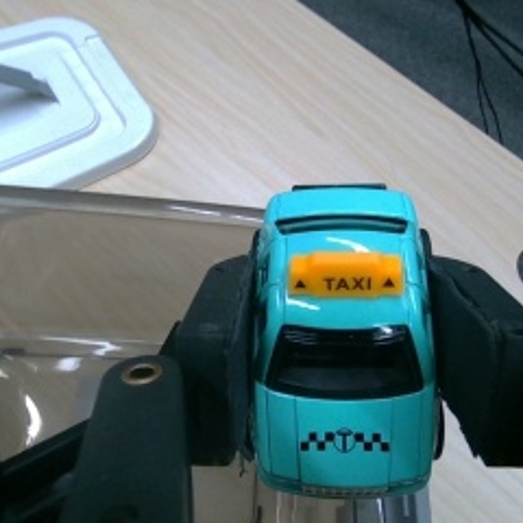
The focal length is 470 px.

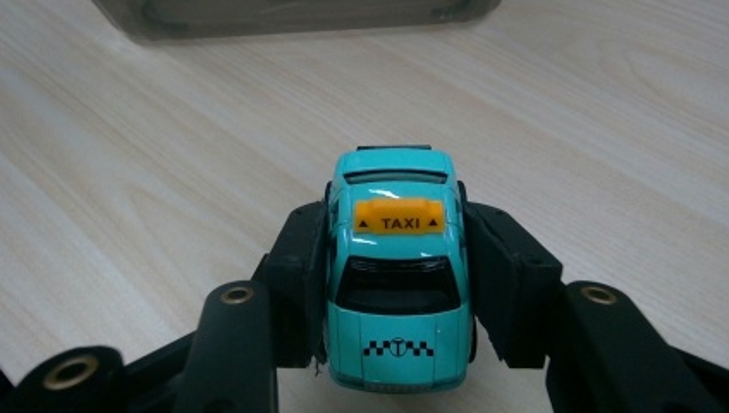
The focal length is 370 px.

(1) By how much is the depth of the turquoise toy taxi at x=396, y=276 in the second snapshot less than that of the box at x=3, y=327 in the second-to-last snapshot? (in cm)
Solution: 20.4 centimeters
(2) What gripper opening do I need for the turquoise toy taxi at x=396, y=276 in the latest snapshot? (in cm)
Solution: About 3.1 centimeters
